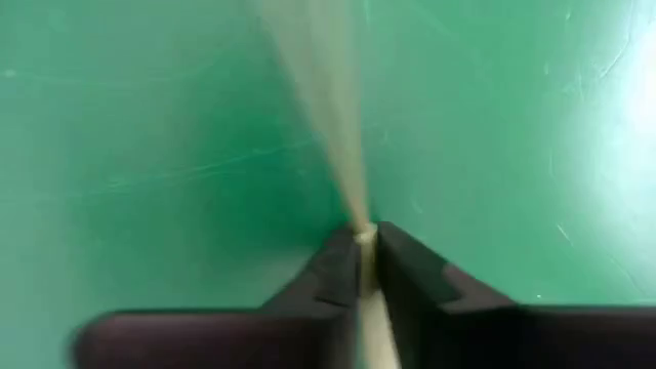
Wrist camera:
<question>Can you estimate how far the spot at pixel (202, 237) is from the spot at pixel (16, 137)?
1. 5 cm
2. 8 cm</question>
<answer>1</answer>
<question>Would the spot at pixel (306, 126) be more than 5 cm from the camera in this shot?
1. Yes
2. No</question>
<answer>1</answer>
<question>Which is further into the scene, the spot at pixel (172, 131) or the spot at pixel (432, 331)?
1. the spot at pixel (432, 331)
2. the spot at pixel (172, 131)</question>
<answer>2</answer>
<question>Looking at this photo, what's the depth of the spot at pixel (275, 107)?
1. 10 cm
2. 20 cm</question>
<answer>1</answer>
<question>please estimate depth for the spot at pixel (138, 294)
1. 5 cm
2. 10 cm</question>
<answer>2</answer>
